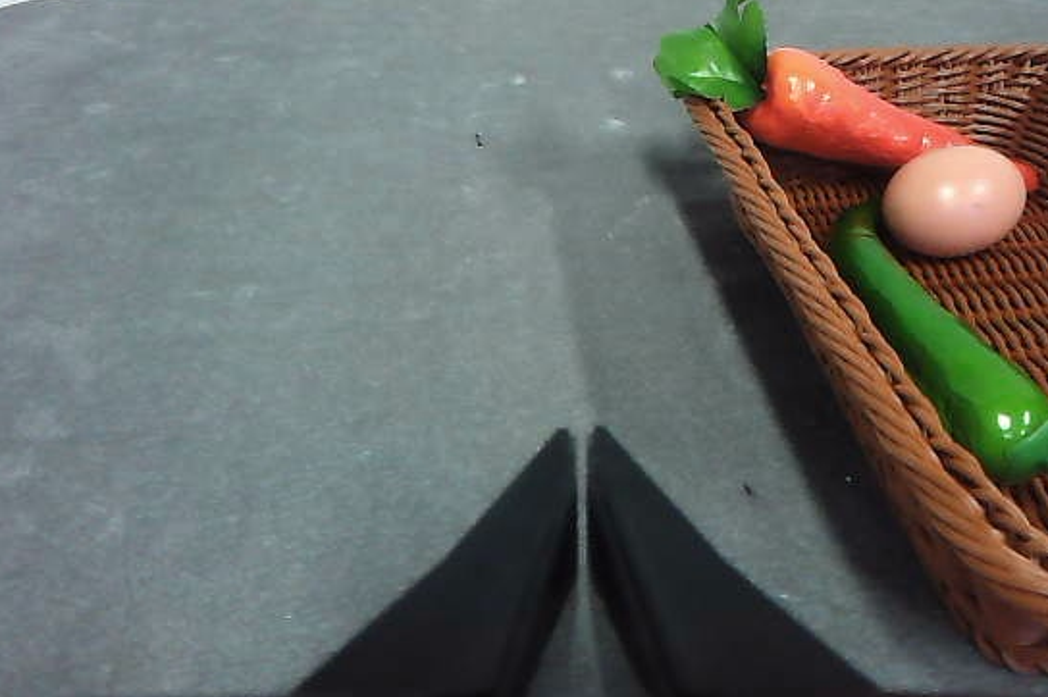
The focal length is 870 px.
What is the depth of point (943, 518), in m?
0.192
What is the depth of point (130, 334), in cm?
34.4
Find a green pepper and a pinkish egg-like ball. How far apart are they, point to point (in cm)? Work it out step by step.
Green pepper: pixel (995, 409), depth ≈ 24.9 cm
Pinkish egg-like ball: pixel (956, 201), depth ≈ 34.1 cm
Offset in the image plane ≈ 6.9 cm
Depth offset = 34.1 - 24.9 = 9.2 cm
Total distance = sqrt(offset in the image plane^2 + depth offset^2) = sqrt(6.9^2 + 9.2^2) = 11.5 cm
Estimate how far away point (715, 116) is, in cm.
36.0
